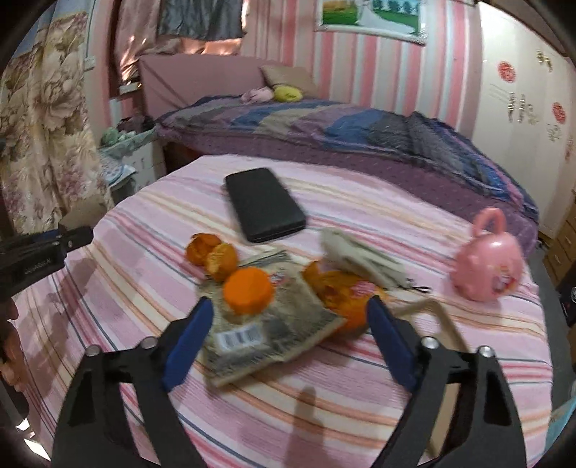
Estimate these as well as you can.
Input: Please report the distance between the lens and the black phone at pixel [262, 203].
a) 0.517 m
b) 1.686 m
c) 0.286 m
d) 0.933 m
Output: c) 0.286 m
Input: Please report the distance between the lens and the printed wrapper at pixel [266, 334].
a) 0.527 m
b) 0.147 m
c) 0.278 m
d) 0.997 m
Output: b) 0.147 m
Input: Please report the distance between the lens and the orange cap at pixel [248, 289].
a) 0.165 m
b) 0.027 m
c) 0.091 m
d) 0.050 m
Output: a) 0.165 m
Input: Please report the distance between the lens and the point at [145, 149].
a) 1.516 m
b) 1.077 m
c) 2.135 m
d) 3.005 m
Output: b) 1.077 m
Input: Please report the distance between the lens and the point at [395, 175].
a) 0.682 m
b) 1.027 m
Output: a) 0.682 m
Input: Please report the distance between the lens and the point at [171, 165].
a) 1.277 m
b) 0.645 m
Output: a) 1.277 m
